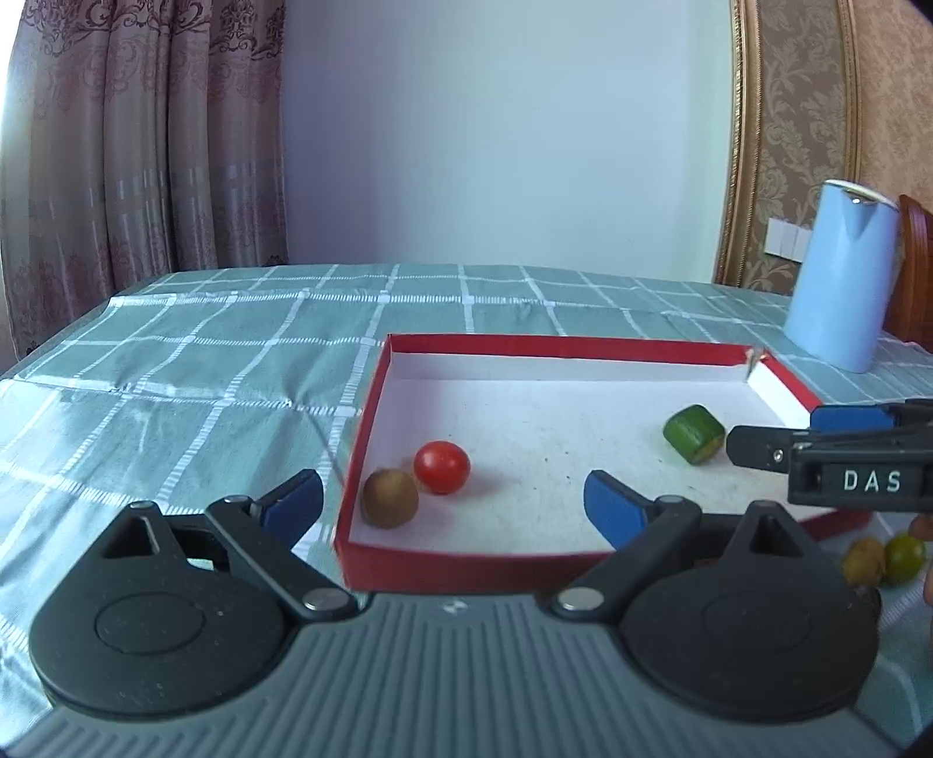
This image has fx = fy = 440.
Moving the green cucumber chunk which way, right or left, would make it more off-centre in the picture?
right
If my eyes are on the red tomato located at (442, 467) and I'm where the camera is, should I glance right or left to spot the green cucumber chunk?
right
